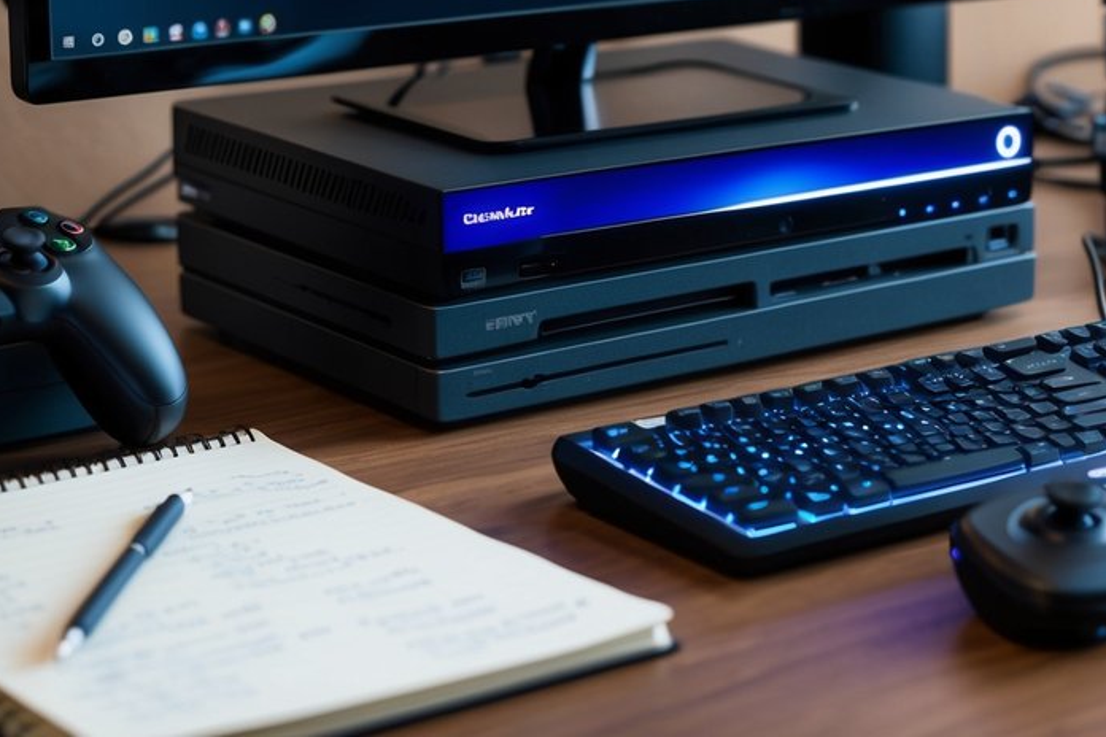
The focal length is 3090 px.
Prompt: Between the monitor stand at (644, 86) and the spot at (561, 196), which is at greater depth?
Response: the monitor stand at (644, 86)

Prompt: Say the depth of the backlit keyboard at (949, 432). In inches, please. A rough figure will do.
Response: 47 inches

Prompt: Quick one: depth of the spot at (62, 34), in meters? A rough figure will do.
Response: 1.23 meters

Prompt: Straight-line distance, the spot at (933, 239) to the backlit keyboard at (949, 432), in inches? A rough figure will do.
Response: 9 inches

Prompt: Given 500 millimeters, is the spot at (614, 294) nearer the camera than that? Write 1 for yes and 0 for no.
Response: 0

